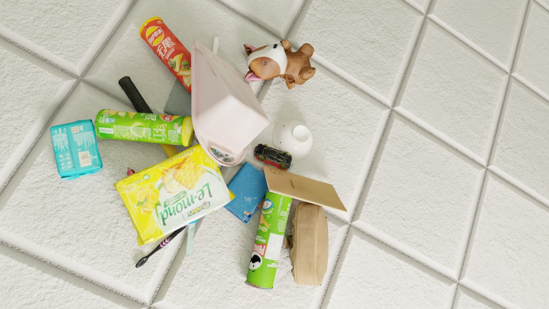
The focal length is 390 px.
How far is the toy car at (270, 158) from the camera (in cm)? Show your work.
Endpoints: (254, 149), (291, 163)
Actual span ≈ 10.8 cm
Span in the image = √((291 - 254)² + (163 - 149)²) = 40 px
Distance = focal length × actual span / span in the image = 390 × 10.8 / 40 = 105.3 cm
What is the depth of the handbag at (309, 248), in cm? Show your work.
Endpoints: (306, 202), (306, 285)
Actual span ≈ 21.0 cm
Span in the image = 285 - 202 = 83 px
Distance = focal length × actual span / span in the image = 390 × 21.0 / 83 = 98.7 cm
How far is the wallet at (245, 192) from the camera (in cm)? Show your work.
Endpoints: (262, 172), (231, 212)
Actual span ≈ 13.2 cm
Span in the image = √((262 - 231)² + (212 - 172)²) = 51 px
Distance = focal length × actual span / span in the image = 390 × 13.2 / 51 = 100.9 cm
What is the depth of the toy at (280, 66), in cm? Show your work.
Endpoints: (248, 68), (315, 68)
Actual span ≈ 18.4 cm
Span in the image = 315 - 248 = 67 px
Distance = focal length × actual span / span in the image = 390 × 18.4 / 67 = 107.1 cm
